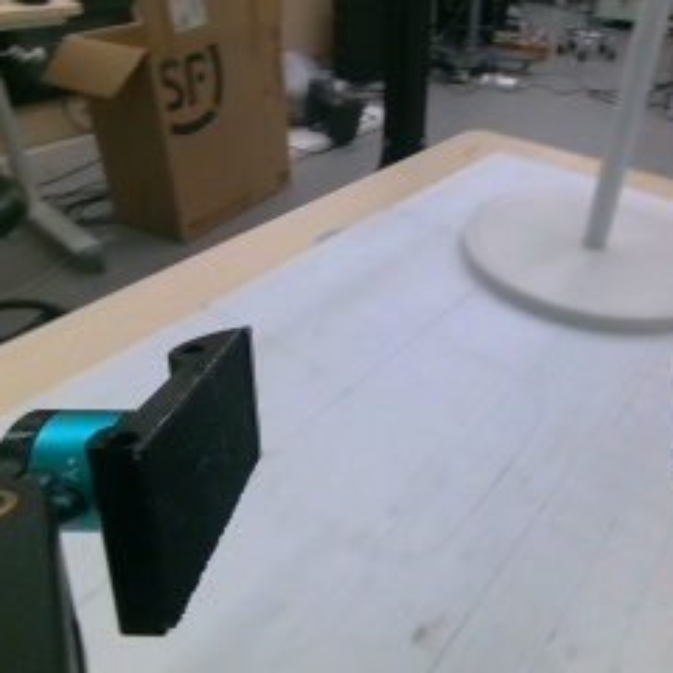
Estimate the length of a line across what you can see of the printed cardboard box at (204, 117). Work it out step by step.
Physical size ≈ 54.3 cm
Opposite edges: (96, 124), (284, 113)
Size in pixels = √((284 - 96)² + (124 - 113)²) = 188 px
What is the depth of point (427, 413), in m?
0.34
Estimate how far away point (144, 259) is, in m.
1.67
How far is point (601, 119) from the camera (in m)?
2.81
